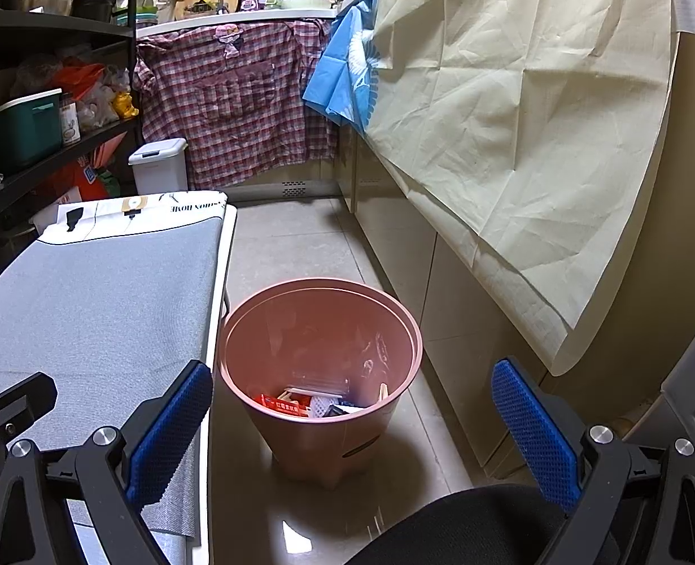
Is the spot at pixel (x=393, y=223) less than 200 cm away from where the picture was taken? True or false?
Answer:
true
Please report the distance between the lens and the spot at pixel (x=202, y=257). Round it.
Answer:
47 cm
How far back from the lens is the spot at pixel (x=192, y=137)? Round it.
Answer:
119 cm
